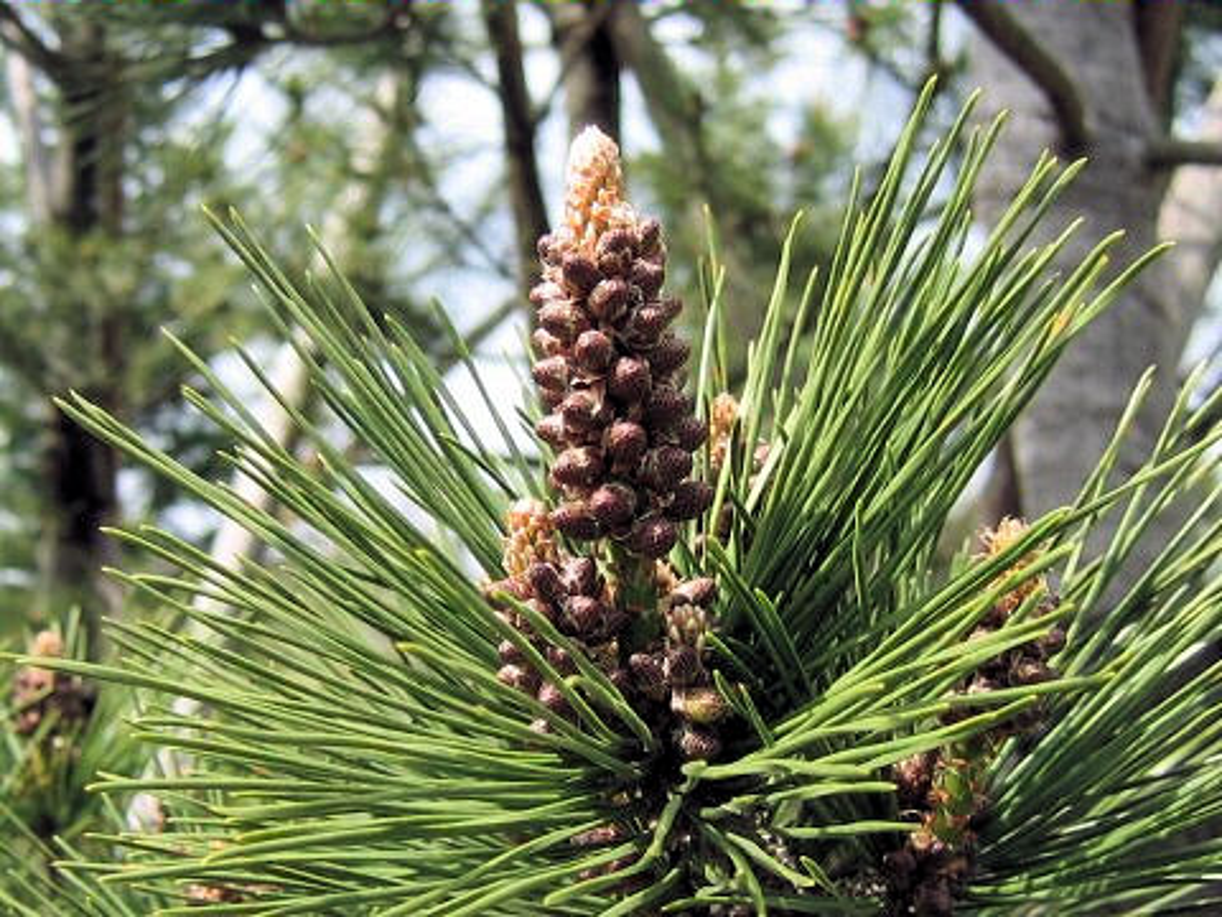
what depth is the spot at pixel (296,783) at
I need it in mm. A rough figure will do.
=> 349 mm
what depth is the brown pollen cone near (612,368) at
I need it in mm. A rough figure will do.
=> 365 mm
From the camera, how far is the spot at pixel (688,653), in mm? A rough figure will do.
=> 365 mm
Taking 600 mm as the threshold, is the spot at pixel (658,709) beyond it from the camera?
=> no
What is the depth value of the spot at pixel (599,317), in mm? A rough figure will do.
=> 366 mm
Distance from the spot at pixel (658,709) to the brown pollen cone near (612,368), in mm? A rough figure will do.
=> 57 mm
What is the true 3D distance from the spot at pixel (688,653) to the spot at pixel (599,317), in mm? A rough figure will do.
=> 56 mm
